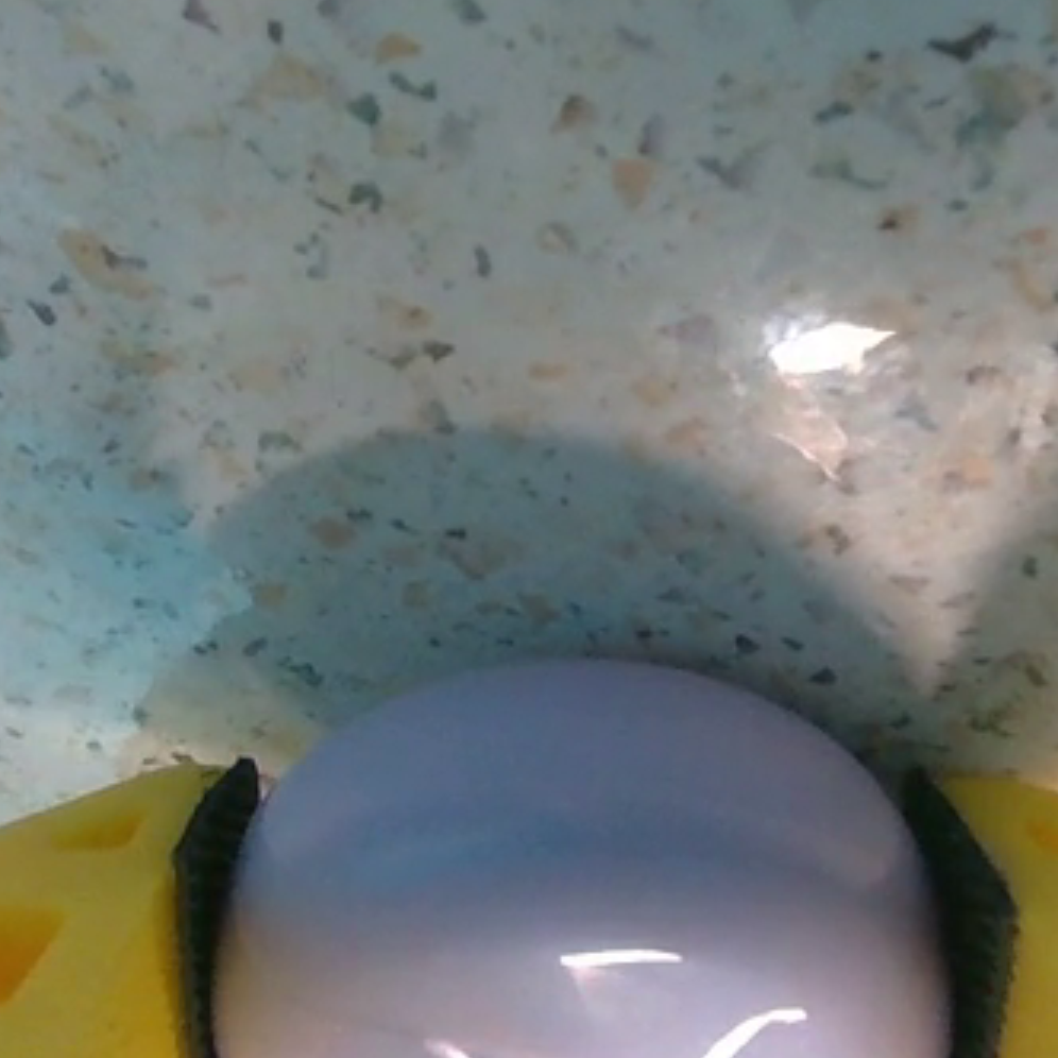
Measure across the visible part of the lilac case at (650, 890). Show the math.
True size ≈ 4.4 cm
Edge pixels: (237, 890), (932, 890)
Apparent size = 932 − 237 = 695 px
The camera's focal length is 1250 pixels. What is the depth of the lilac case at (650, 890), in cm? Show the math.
Distance = focal length × true size / apparent size = 1250 × 4.4 / 695 = 7.9 cm
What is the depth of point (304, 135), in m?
0.066
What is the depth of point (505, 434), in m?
0.076
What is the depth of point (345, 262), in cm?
7.0
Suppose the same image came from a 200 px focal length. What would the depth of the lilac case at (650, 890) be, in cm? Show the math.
Distance = focal length × true size / apparent size = 200 × 4.4 / 695 = 1.3 cm
